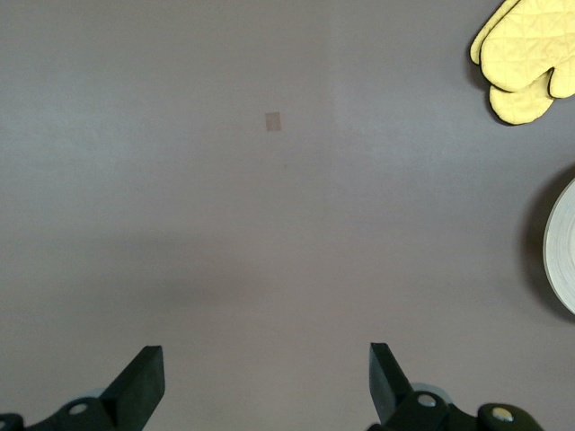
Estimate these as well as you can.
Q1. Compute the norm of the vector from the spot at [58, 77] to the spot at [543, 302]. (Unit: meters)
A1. 0.892 m

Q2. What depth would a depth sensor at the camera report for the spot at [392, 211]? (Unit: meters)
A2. 0.579 m

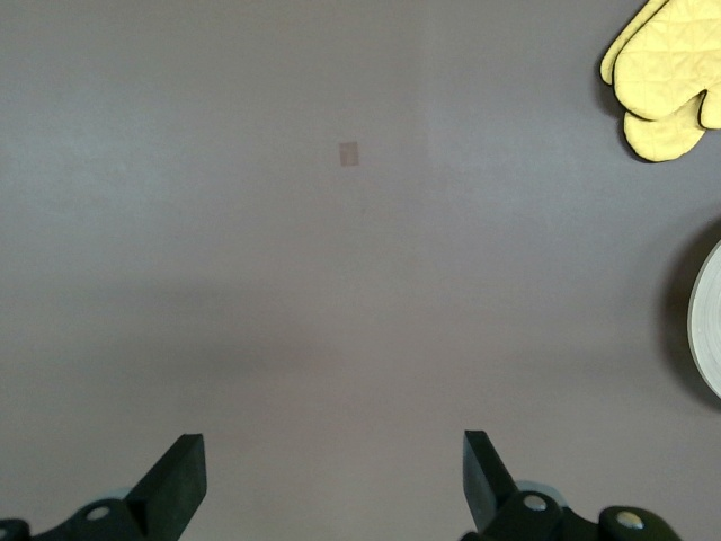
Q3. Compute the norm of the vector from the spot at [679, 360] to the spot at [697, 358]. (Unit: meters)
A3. 0.057 m

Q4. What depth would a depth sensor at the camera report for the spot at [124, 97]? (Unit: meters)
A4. 0.548 m

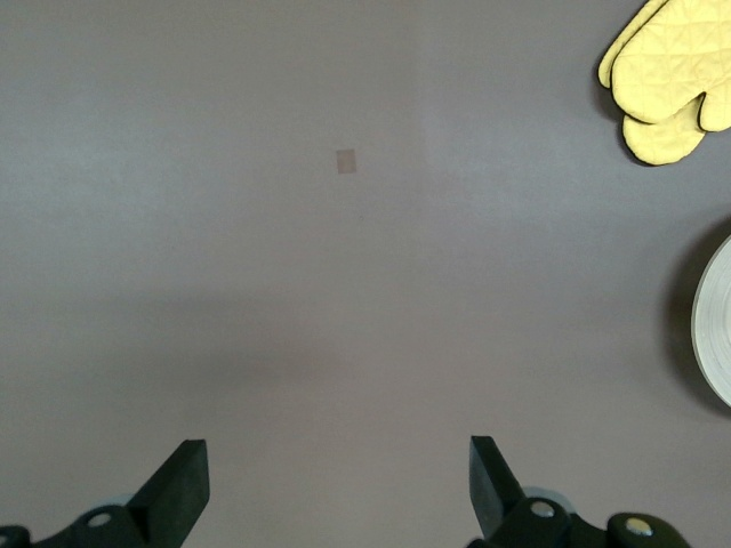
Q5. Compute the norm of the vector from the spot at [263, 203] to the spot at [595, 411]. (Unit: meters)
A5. 0.524 m

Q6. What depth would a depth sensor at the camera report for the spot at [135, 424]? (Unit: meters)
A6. 0.602 m

